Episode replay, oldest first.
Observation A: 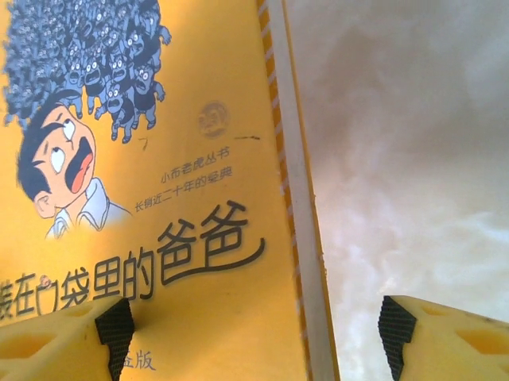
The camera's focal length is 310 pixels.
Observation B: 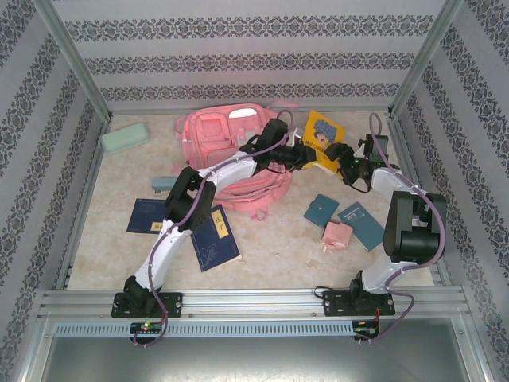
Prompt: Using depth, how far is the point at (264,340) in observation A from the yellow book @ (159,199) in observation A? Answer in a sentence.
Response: The distance of the point at (264,340) in observation A from the yellow book @ (159,199) in observation A is about 4.6 cm.

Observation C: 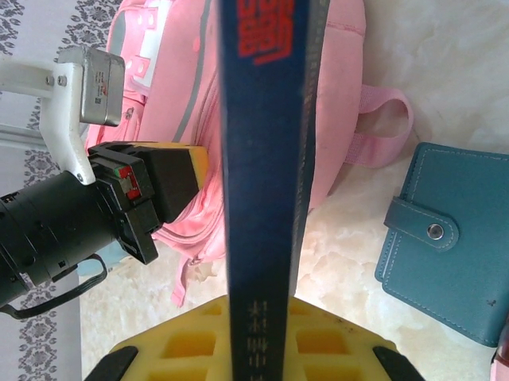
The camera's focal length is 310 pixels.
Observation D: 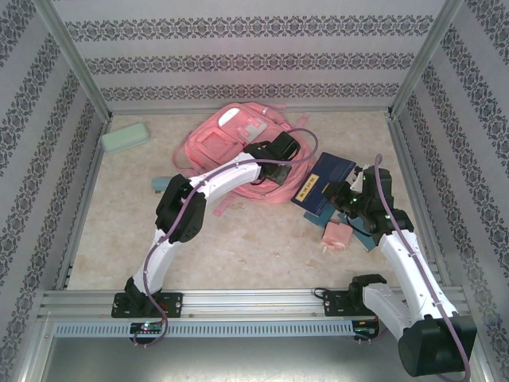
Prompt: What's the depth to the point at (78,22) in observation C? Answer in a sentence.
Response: The point at (78,22) in observation C lies at roughly 54.8 cm from the camera.

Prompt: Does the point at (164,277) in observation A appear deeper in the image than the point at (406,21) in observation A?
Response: No

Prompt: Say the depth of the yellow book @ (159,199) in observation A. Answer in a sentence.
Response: The distance between the lens and the yellow book @ (159,199) in observation A is 8.8 cm.

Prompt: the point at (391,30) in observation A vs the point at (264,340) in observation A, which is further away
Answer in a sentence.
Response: In terms of distance to the camera, between the point at (391,30) in observation A and the point at (264,340) in observation A the larger belongs to the point at (391,30) in observation A.

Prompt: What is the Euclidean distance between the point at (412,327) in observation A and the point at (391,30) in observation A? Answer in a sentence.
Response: The straight-line distance between the point at (412,327) in observation A and the point at (391,30) in observation A is 13.3 cm.

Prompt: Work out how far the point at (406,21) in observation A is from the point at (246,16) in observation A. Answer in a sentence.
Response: The point at (406,21) in observation A and the point at (246,16) in observation A sit about 10.1 cm from each other.

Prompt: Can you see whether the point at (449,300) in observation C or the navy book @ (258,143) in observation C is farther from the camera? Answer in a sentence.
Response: In terms of distance to the camera, between the point at (449,300) in observation C and the navy book @ (258,143) in observation C the larger belongs to the point at (449,300) in observation C.

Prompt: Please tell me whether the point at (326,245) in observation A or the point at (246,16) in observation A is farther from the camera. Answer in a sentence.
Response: Between the point at (326,245) in observation A and the point at (246,16) in observation A, the greater distance from the camera belongs to the point at (326,245) in observation A.

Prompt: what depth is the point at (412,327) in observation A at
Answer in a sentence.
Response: The depth of the point at (412,327) in observation A is 7.5 cm.

